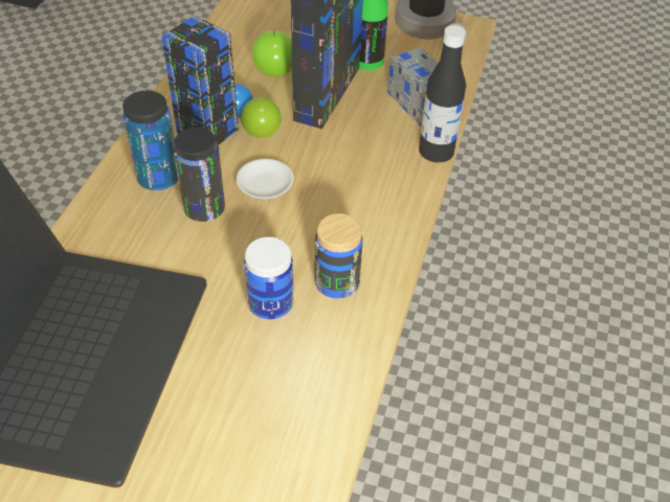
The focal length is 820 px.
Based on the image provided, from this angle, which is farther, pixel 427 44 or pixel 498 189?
pixel 498 189

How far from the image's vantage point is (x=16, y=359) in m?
1.060

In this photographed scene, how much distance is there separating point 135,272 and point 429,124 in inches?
19.72

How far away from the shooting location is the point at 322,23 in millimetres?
1229

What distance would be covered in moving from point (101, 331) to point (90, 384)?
8.1cm

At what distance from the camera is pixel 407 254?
3.960 feet

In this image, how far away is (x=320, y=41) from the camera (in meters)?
1.254

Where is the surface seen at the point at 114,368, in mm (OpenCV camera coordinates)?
(-278, 149, 1055)

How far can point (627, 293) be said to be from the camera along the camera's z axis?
226.4 centimetres

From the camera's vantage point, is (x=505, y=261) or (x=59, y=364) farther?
(x=505, y=261)

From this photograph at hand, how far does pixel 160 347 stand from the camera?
1.077 metres

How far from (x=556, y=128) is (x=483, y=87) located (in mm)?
306

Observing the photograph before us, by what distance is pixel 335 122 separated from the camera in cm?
139.7

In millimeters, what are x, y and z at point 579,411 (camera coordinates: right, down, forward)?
(607, 399, 2014)

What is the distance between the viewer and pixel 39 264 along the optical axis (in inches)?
44.44

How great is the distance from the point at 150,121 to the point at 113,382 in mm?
371

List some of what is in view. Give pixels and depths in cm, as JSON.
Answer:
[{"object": "box", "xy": [201, 77], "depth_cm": 123.0}, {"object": "bottle", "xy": [444, 100], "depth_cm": 124.3}, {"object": "jar", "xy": [199, 174], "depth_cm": 115.9}, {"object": "laptop", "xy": [45, 338], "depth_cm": 108.2}]
